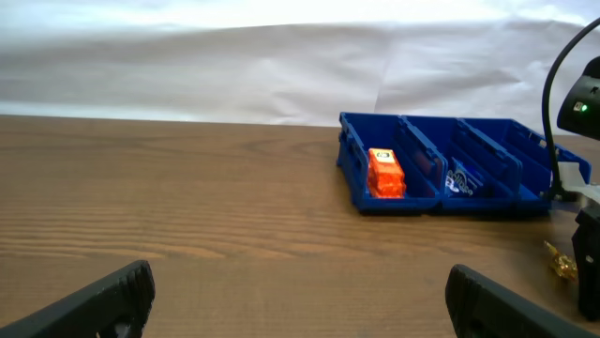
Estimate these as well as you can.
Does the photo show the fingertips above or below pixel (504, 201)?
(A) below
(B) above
(A) below
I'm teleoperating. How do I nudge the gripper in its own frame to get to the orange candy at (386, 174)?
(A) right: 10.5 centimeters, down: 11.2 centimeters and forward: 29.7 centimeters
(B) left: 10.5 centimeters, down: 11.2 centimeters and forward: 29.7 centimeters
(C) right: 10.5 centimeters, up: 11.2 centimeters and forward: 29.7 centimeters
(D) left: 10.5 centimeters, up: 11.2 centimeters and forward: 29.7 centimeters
(A) right: 10.5 centimeters, down: 11.2 centimeters and forward: 29.7 centimeters
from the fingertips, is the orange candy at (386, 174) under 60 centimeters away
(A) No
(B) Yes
(B) Yes
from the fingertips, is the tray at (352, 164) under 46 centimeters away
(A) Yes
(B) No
(A) Yes
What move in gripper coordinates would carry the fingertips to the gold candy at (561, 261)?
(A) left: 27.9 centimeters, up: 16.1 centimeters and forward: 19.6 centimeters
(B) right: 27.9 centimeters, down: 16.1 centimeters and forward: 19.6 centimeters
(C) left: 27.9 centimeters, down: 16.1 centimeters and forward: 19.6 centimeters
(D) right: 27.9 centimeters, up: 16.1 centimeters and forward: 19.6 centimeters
(B) right: 27.9 centimeters, down: 16.1 centimeters and forward: 19.6 centimeters
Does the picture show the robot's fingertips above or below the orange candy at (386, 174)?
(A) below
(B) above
(A) below
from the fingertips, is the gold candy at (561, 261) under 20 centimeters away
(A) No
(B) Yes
(A) No
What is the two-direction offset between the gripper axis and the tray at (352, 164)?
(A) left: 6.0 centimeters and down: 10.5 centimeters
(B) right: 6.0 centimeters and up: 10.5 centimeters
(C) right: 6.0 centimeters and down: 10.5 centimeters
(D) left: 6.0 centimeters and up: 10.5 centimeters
(C) right: 6.0 centimeters and down: 10.5 centimeters
